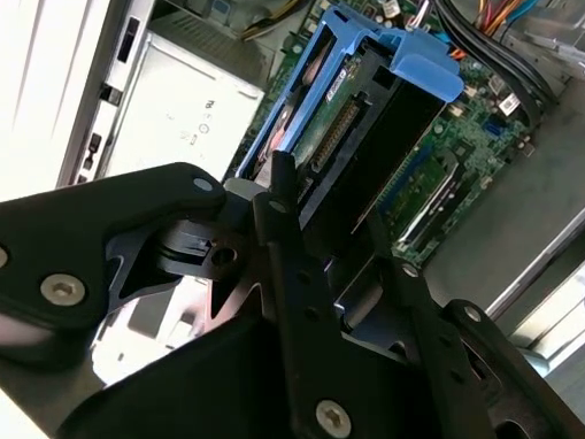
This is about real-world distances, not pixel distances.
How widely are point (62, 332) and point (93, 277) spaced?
11 mm

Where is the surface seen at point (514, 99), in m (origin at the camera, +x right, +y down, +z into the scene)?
(0.175, -0.095, 0.362)

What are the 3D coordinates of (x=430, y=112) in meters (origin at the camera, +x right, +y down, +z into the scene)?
(0.037, -0.029, 0.123)

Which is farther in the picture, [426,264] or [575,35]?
[426,264]

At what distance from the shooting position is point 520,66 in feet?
1.140

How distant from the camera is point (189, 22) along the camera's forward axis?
350 millimetres

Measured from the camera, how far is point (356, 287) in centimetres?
12.8

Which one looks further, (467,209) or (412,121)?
(467,209)

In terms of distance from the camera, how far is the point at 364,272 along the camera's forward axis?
0.128 m

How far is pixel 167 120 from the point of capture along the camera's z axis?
0.300m

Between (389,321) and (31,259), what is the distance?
0.255ft

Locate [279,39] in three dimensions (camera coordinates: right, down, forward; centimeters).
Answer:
(-1.2, -16.4, 41.6)

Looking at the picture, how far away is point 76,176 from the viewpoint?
0.309 metres

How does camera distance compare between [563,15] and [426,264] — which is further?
[426,264]

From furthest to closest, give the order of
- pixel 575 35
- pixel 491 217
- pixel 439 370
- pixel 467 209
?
pixel 467 209, pixel 491 217, pixel 575 35, pixel 439 370

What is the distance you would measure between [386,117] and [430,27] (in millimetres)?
302

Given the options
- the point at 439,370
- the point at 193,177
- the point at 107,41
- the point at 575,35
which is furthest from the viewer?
the point at 575,35

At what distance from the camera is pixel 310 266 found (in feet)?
0.312

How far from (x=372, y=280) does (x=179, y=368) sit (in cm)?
6.8

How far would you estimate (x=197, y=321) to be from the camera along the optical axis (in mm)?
575

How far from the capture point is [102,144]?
0.980 ft

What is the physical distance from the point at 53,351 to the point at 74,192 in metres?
0.034
